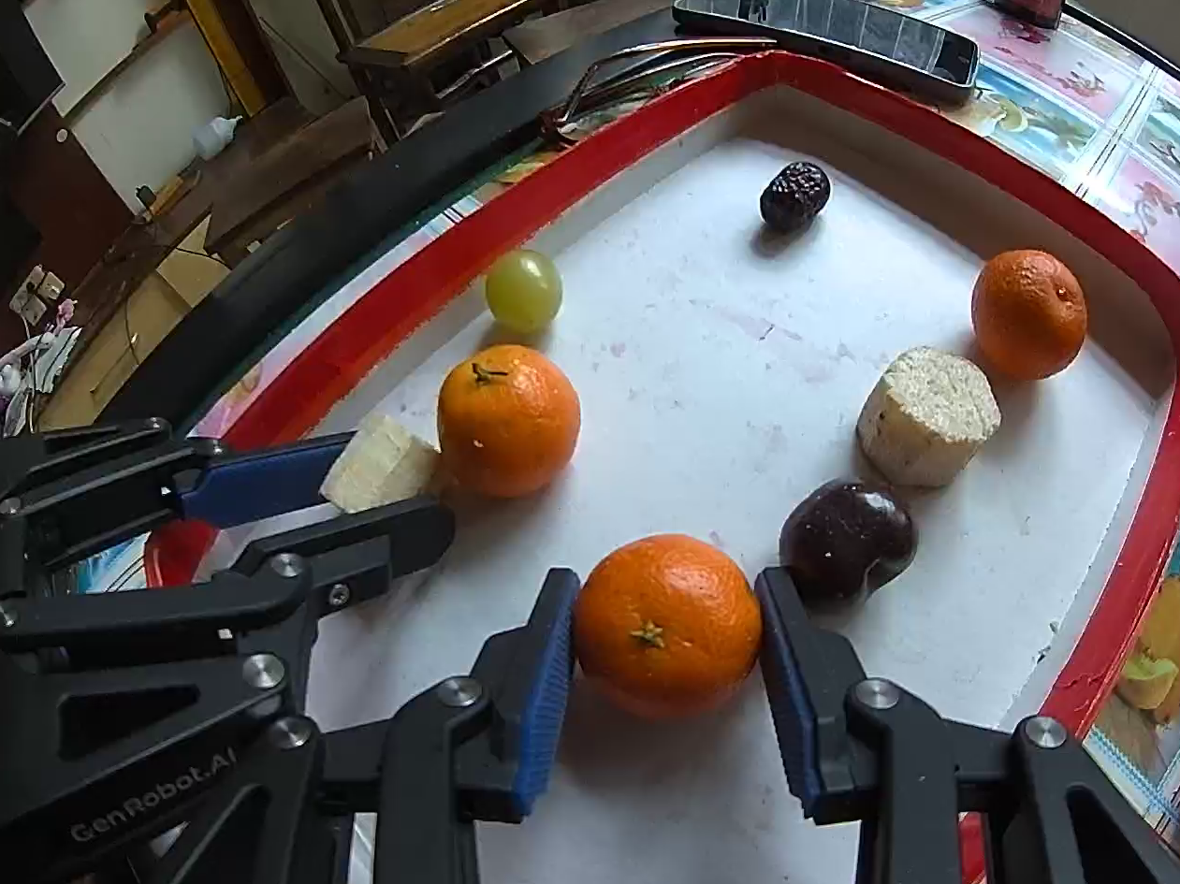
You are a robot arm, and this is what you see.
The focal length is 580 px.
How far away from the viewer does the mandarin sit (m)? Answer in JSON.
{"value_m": 0.095}
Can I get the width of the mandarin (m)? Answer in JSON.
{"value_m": 0.034}
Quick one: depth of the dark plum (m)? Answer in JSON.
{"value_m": 0.110}
